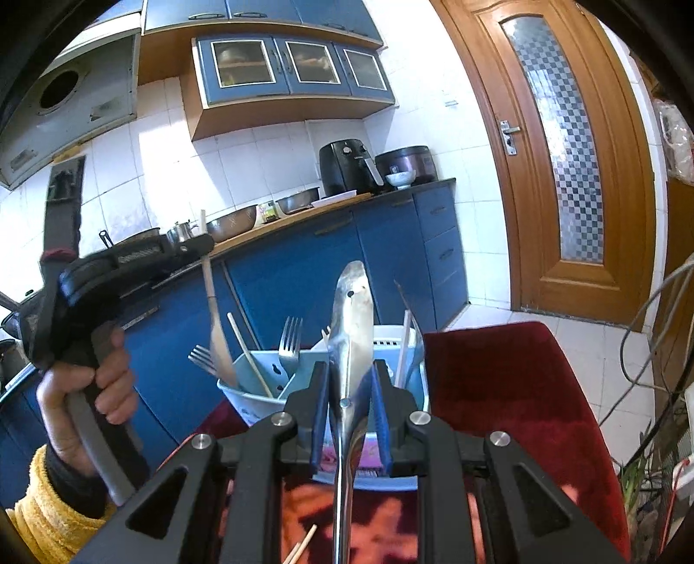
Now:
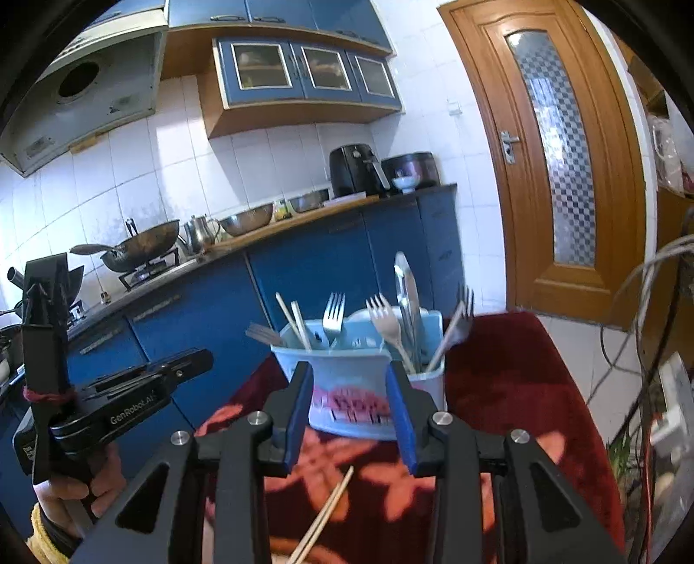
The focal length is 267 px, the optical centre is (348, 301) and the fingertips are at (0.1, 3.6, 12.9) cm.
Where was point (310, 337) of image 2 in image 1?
[263, 371]
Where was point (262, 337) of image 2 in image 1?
[211, 369]
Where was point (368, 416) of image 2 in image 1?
[333, 467]
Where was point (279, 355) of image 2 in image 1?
[226, 392]
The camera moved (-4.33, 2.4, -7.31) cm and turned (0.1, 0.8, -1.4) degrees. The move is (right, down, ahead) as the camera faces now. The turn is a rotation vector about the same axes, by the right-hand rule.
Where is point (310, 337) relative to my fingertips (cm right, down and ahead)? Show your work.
Same point in image 1: (263, 371)
Lens distortion: small
Without the rotation = (263, 371) rotated by (-0.1, -0.8, 1.4) degrees = (257, 370)
Disparity in x = 257 - 310 = -53 px
Pixels from centre = 257 - 348 = -91 px
Depth = (focal length * move right - pixels from centre * move ahead) / disparity = (267 * (-4.33) - (-91) * (-7.31)) / (-53) = (-1156.11 - 665.21) / (-53) = -1821.32 / (-53) = 34.4 cm
Right of the camera ≈ -4.9 cm
Down from the camera ≈ 4.8 cm
Offset = (right, down, depth) - fingertips = (-4.9, 4.8, 34.4) - (0.1, 3.6, 12.9) = (-5.0, 1.2, 21.5) cm
Is that point where the fingertips would close? no
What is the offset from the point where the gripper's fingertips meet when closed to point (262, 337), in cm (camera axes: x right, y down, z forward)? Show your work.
Same point in image 1: (211, 369)
Lens distortion: too large to triangulate
Estimated depth ≈ 30.4 cm
Right of the camera ≈ -10.2 cm
Down from the camera ≈ 4.3 cm
Offset = (right, down, depth) - fingertips = (-10.2, 4.3, 30.4) - (0.1, 3.6, 12.9) = (-10.3, 0.7, 17.5) cm
Is that point where the fingertips would close? no
